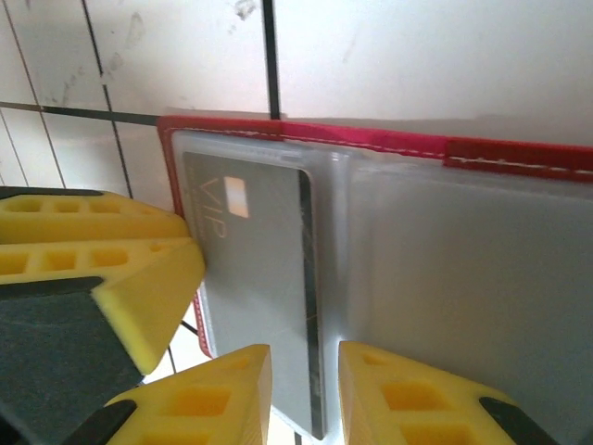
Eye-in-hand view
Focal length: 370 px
From the tips of the fingers, how far forward along the approach axis is the grey credit card? Reply in plain English.
The axial distance from the jaws to the grey credit card is 2.5 centimeters.
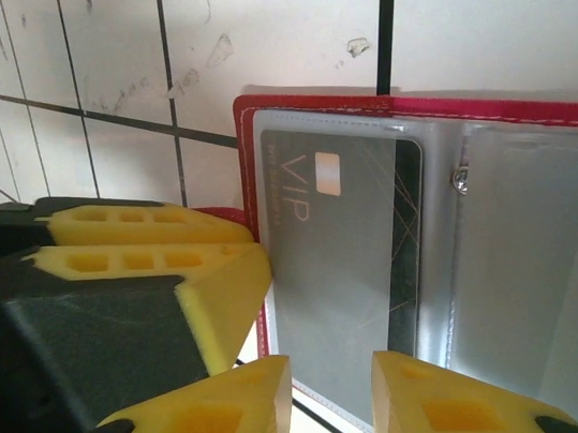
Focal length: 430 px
From the tips of the fingers, how far forward along the approach axis is the greyish credit card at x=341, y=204? Reply in plain English.
The axial distance from the jaws to the greyish credit card is 3.4 centimeters.
